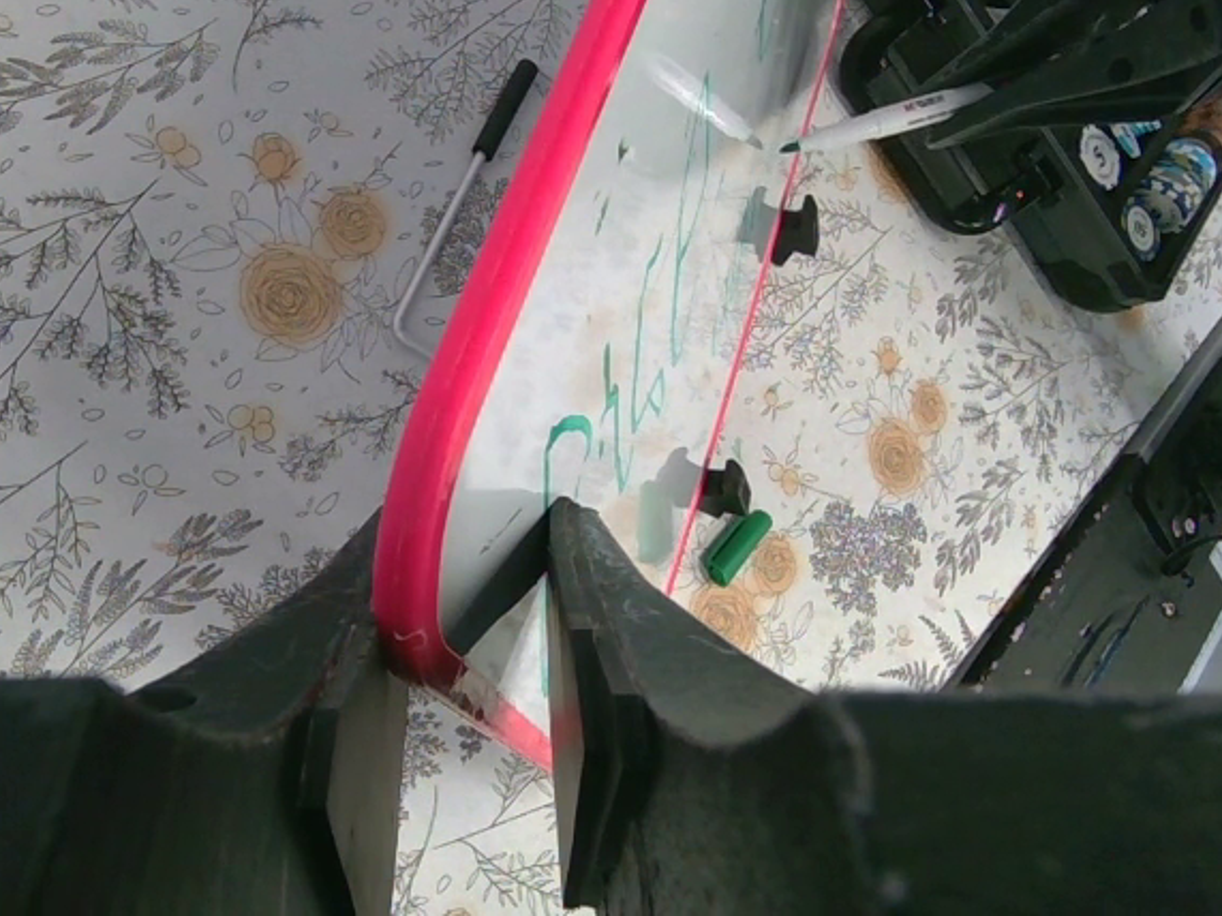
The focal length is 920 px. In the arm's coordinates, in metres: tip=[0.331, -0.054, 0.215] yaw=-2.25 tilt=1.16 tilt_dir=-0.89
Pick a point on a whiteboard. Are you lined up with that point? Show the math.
Whiteboard: pixel (589, 414)
Where the gripper would land, going straight down: (489, 528)
Gap right in the image ≈ 0.013 m
Gap up in the image ≈ 0.018 m
Image right, in the arm's axes = (cos(yaw), sin(yaw)) = (cos(-2.25), sin(-2.25)) = (-0.628, -0.778)
Image up, in the arm's axes = (-sin(yaw), cos(yaw)) = (0.778, -0.628)
Move = gap right × image right + gap up × image up = 0.013 × (-0.628, -0.778) + 0.018 × (0.778, -0.628) = (0.006, -0.021) m
Goal = tip + move = (0.331, -0.054) + (0.006, -0.021) = (0.337, -0.075) m
Distance to move = √(0.006² + (-0.021)²) = 0.022 m
Lined up (within 0.02 m)? 0.022 ≥ 0.02, so no
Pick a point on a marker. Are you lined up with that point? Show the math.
Marker: pixel (897, 118)
Where the gripper would land, going straight down: (489, 528)
Gap right in the image ≈ 0.186 m
Gap up in the image ≈ 0.159 m
Image right, in the arm's axes = (cos(yaw), sin(yaw)) = (cos(-2.25), sin(-2.25)) = (-0.628, -0.778)
Image up, in the arm's axes = (-sin(yaw), cos(yaw)) = (0.778, -0.628)
Move = gap right × image right + gap up × image up = 0.186 × (-0.628, -0.778) + 0.159 × (0.778, -0.628) = (0.007, -0.245) m
Goal = tip + move = (0.331, -0.054) + (0.007, -0.245) = (0.338, -0.299) m
Distance to move = √(0.007² + (-0.245)²) = 0.245 m
Lined up (within 0.02 m)? 0.245 ≥ 0.02, so no
